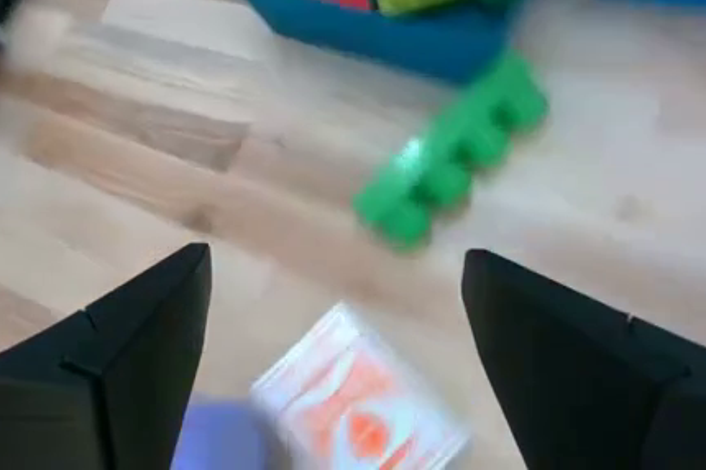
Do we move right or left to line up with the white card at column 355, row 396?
right
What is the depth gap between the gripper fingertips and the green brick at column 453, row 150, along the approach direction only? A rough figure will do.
19 centimetres
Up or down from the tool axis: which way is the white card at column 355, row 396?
down
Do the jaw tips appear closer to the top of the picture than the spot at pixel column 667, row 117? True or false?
false
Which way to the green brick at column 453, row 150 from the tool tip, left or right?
right
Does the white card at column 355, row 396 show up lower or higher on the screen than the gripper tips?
lower
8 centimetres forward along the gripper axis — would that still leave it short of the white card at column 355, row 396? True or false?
true
